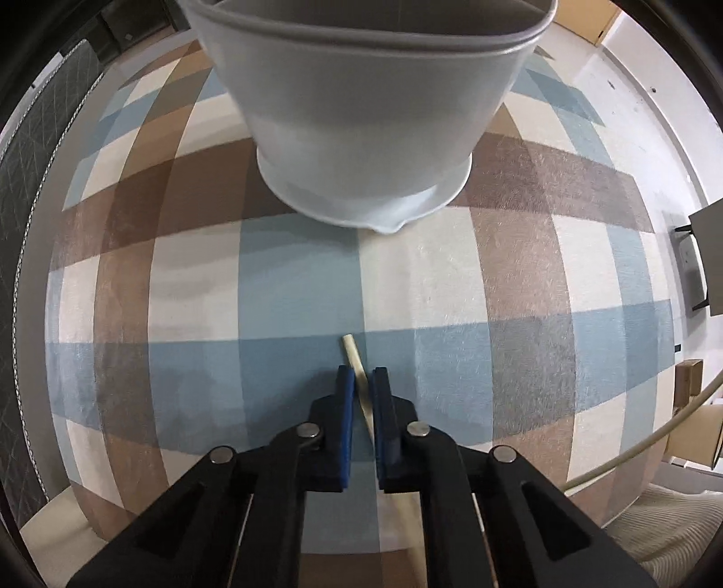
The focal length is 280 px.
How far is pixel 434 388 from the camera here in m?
0.127

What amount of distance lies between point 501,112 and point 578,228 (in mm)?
104

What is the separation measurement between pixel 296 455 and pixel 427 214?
115mm

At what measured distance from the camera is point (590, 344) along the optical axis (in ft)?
0.433

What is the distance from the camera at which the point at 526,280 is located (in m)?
0.136

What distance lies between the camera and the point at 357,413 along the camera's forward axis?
12.6cm

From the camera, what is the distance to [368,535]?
115 mm

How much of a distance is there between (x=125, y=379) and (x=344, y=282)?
0.150m

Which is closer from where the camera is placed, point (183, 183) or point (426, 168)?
point (426, 168)

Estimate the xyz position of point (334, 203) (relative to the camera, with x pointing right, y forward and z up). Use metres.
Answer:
(-0.012, 0.114, 0.045)

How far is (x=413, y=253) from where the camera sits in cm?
13.6

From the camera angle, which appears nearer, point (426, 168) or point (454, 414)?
point (426, 168)

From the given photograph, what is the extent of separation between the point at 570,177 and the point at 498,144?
6.7cm

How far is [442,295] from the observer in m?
0.134

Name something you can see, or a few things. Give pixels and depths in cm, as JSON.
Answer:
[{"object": "checked table", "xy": [452, 294], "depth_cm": 13.4}]

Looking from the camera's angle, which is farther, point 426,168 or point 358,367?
point 358,367

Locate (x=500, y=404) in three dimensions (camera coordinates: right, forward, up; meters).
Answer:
(0.073, 0.127, -0.050)

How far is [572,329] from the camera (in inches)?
5.24
